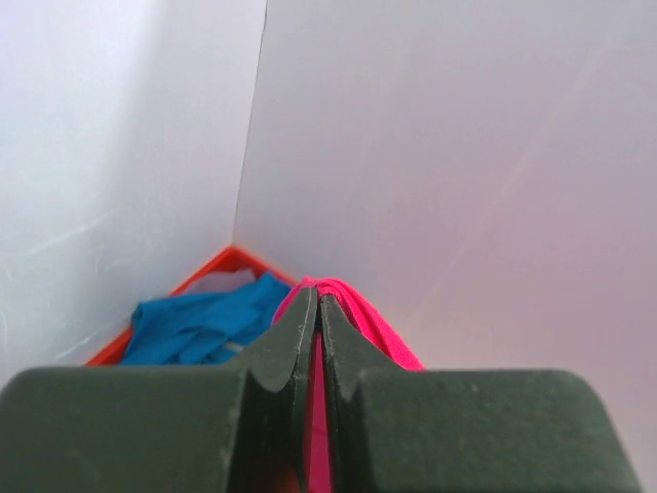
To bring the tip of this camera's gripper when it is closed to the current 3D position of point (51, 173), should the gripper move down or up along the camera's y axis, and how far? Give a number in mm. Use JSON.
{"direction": "up", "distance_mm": 91}

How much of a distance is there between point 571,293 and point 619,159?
0.19 meters

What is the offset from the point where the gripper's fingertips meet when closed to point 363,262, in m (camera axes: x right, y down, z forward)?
(0.075, 0.002, 0.531)

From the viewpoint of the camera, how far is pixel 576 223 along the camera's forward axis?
1.609 ft

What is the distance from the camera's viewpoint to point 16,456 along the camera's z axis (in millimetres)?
29

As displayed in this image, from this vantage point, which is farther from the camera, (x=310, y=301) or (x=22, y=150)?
(x=22, y=150)

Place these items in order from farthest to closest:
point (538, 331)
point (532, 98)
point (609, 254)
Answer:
point (538, 331), point (609, 254), point (532, 98)

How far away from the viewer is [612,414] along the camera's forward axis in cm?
59.6

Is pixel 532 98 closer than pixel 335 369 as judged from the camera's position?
No

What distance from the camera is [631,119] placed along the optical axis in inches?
16.34

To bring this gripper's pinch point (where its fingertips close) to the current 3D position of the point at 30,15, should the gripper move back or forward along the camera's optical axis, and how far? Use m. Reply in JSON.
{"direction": "forward", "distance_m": 0.145}

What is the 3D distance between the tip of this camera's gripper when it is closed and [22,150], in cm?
33.3

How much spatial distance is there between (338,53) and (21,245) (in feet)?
1.40

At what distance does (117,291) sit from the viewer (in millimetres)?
553

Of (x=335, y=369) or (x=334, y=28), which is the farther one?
(x=334, y=28)

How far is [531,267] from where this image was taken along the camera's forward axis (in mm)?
546

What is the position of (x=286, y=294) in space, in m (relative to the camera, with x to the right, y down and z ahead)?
(-0.064, 0.084, 0.773)

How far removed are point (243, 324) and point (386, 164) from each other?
0.34 m

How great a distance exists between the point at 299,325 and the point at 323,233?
0.59 meters

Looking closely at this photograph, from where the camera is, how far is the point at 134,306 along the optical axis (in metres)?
0.61

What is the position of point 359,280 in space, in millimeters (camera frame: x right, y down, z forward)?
(69, 53, 706)

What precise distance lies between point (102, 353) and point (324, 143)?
45.4 centimetres

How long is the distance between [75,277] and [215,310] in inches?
9.66

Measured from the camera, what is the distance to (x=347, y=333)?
0.10m

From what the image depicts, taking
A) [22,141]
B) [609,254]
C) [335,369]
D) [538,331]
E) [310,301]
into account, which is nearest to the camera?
[335,369]

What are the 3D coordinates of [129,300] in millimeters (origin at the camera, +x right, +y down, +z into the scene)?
(-281, 74, 590)

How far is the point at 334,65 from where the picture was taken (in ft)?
1.76
